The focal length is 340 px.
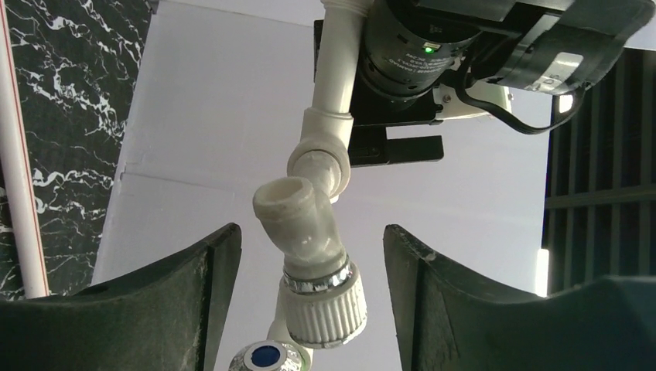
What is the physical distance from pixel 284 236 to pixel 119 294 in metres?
0.05

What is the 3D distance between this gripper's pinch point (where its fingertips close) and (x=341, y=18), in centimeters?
12.8

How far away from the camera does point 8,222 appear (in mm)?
430

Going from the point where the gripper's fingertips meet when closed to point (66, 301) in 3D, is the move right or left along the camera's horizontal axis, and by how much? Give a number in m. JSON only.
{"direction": "left", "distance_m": 0.035}

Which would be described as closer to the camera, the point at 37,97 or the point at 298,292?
the point at 298,292

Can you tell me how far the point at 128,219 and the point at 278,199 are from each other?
0.71 m

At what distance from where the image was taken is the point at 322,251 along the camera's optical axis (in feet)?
0.42

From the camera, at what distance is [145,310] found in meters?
0.07

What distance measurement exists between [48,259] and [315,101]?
54.5cm

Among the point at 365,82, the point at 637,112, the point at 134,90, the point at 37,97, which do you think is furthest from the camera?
the point at 637,112

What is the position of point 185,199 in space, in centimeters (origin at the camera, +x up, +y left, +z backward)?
(-2.3, 30.4, -70.8)

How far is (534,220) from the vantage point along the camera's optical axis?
2.600 ft

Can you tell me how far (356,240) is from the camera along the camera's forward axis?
29.31 inches

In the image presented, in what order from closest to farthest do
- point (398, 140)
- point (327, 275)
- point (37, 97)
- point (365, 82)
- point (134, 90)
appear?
point (327, 275) → point (365, 82) → point (398, 140) → point (37, 97) → point (134, 90)

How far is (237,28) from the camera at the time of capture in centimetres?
76.2

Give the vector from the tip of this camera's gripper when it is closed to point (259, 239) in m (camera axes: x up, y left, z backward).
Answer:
(-0.091, 0.141, -0.575)

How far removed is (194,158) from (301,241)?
0.67 metres

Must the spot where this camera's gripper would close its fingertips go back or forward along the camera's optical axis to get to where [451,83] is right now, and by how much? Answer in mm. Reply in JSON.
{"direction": "forward", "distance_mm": 104}

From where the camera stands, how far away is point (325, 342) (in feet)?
0.46

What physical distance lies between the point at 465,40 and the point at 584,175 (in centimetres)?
243.1

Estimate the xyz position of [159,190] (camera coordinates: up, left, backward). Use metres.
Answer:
(-0.003, 0.355, -0.702)

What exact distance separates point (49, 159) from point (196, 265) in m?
0.54

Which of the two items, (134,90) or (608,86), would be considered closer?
(134,90)

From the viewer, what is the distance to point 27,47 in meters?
0.42

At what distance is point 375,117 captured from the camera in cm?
25.3

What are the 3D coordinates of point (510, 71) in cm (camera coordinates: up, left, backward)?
(6.1, -9.5, -17.3)

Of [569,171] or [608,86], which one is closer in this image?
[608,86]
